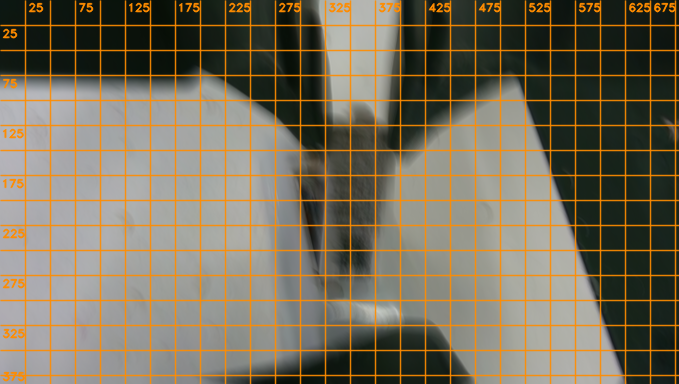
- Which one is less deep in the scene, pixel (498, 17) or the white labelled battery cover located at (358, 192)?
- Pixel (498, 17)
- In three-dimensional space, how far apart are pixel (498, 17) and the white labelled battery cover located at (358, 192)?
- 9.7 cm
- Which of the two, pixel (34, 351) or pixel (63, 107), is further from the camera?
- Pixel (63, 107)
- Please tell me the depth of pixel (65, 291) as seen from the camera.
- 15.0 cm
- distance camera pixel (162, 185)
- 18.1 cm
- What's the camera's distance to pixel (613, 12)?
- 3.0 cm
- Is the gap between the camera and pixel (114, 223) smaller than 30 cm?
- Yes
